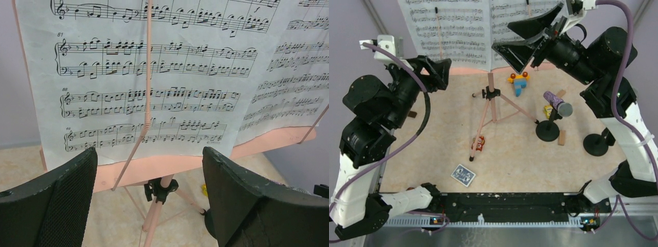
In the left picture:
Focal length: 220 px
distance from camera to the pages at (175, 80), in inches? 8.1 in.
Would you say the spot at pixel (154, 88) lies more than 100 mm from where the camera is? Yes.
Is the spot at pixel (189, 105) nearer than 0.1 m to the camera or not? No.
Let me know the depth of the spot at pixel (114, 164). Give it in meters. 0.239 m.
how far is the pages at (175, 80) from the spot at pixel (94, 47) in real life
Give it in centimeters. 7.9 cm.
